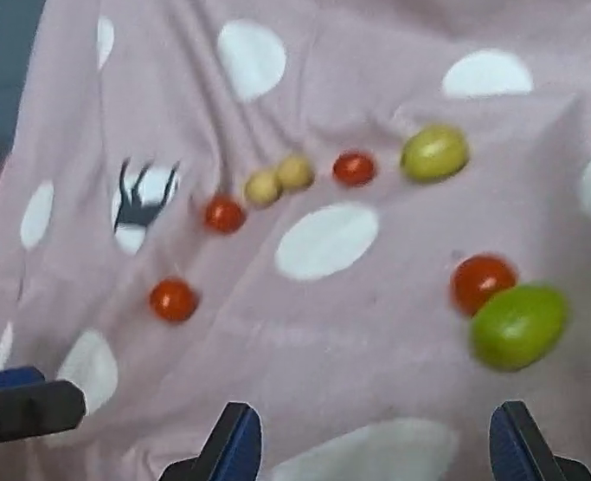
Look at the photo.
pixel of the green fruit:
(x=517, y=328)
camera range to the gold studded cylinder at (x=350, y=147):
Not in view.
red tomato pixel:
(x=483, y=282)
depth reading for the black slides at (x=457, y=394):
Not in view.
